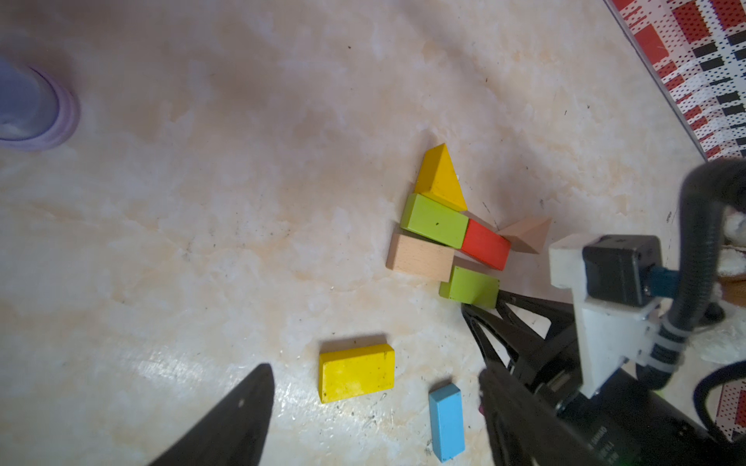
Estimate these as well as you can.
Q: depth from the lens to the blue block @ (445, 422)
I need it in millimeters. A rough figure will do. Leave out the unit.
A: 241
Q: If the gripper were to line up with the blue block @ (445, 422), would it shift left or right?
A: right
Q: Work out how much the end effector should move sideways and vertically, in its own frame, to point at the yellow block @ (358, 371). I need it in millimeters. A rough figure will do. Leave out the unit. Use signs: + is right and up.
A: -14, -96
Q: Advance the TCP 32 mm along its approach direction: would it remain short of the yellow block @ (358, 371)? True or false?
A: True.
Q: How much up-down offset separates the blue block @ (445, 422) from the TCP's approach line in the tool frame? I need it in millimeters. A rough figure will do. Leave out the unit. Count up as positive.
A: -169
